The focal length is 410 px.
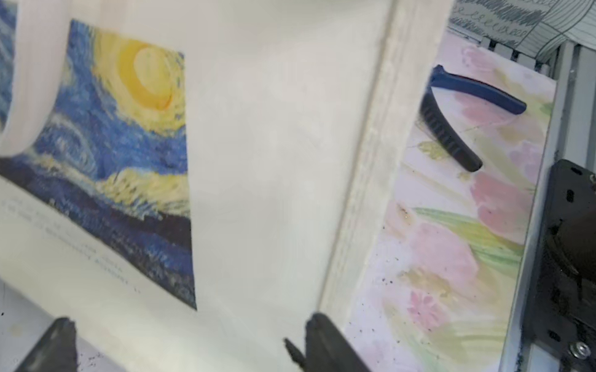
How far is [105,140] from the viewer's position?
6.99 inches

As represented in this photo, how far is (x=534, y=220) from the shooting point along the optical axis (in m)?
0.499

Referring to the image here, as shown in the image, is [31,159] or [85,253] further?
[85,253]

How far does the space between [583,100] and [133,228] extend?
0.594 metres

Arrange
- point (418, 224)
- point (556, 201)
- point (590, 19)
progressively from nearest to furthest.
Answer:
1. point (418, 224)
2. point (556, 201)
3. point (590, 19)

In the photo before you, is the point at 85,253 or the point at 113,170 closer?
the point at 113,170

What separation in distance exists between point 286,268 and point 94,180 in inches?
4.00

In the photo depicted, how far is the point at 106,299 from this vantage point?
253 mm

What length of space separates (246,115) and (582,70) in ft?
2.055

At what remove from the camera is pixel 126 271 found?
229mm

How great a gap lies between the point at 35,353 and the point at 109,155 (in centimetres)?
12.0

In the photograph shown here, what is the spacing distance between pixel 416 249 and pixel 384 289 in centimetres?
5.3

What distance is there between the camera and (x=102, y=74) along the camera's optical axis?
15.7 centimetres

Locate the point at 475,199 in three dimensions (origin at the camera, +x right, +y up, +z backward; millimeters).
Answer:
(172, -7, -496)

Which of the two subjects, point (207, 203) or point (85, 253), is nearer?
point (207, 203)

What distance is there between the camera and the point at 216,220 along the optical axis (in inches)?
7.17

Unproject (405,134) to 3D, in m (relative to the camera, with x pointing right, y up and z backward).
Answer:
(0.030, 0.015, -0.133)

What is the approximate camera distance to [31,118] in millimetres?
155

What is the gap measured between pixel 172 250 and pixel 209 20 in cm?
11.5

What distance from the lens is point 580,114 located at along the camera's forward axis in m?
0.593

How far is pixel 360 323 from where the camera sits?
1.329ft

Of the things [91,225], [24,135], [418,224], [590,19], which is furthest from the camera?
[590,19]

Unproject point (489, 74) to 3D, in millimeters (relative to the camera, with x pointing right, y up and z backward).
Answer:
(233, 138, -591)
